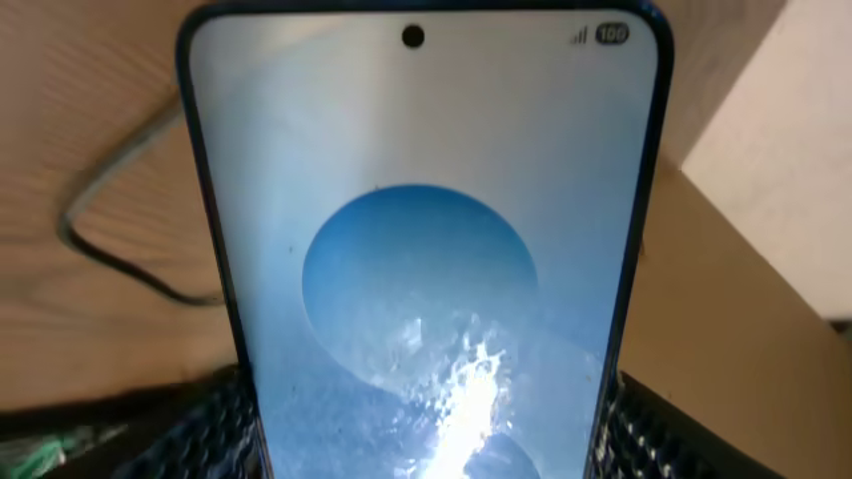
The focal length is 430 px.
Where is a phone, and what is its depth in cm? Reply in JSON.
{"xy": [424, 133], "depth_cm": 7.4}
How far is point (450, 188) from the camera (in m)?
0.08
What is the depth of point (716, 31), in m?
0.39
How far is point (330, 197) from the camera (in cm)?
7.8
